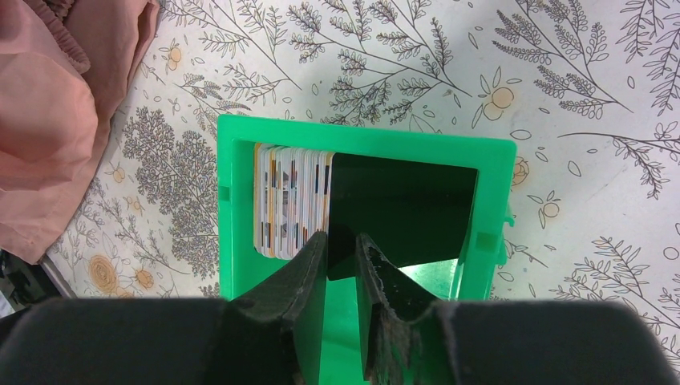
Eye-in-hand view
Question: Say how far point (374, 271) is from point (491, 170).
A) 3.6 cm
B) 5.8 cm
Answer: B

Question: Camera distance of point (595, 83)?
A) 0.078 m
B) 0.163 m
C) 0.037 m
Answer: B

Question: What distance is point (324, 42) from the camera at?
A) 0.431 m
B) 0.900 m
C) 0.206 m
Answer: C

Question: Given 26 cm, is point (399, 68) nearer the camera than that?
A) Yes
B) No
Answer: A

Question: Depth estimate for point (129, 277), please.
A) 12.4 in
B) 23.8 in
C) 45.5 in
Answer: A

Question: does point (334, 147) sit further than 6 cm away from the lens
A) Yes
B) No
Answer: A

